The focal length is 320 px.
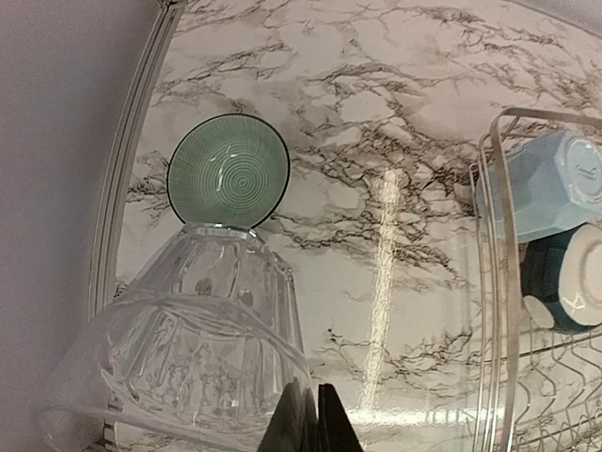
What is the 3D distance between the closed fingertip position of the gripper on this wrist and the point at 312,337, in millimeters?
213

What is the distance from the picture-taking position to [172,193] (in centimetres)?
28.0

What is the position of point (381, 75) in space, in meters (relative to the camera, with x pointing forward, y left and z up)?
(0.341, -0.089, 0.186)

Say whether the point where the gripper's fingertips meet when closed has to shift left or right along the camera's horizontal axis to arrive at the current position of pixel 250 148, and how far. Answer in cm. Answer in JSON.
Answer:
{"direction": "left", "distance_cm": 5.7}

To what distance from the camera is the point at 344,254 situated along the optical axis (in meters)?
0.311

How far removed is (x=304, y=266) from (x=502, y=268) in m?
0.215

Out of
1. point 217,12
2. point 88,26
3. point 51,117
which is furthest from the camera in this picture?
point 217,12

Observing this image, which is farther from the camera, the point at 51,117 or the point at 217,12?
the point at 217,12

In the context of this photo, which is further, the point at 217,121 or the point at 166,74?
the point at 166,74

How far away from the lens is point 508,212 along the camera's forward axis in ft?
0.703

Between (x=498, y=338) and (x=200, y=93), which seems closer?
(x=498, y=338)

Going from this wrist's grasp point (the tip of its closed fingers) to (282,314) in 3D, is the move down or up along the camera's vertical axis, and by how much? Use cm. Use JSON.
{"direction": "down", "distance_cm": 2.7}

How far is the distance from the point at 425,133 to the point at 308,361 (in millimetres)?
273

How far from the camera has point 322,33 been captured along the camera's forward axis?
357 millimetres

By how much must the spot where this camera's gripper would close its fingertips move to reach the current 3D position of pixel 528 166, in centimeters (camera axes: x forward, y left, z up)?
(9.3, -15.7, 10.0)

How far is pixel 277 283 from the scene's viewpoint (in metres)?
0.306

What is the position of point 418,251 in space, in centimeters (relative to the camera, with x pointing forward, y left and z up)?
(30.7, -11.2, -2.0)

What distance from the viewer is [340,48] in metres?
0.351

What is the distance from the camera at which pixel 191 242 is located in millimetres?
308

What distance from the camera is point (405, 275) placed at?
304mm

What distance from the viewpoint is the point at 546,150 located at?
0.583 ft

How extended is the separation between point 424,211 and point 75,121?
433 mm

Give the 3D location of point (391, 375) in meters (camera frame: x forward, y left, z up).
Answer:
(0.289, -0.085, -0.143)

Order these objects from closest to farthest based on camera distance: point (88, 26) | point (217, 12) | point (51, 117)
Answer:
point (51, 117)
point (88, 26)
point (217, 12)

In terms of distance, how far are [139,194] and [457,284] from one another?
0.366 meters

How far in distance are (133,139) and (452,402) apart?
0.483 m

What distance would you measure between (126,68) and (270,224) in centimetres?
34.9
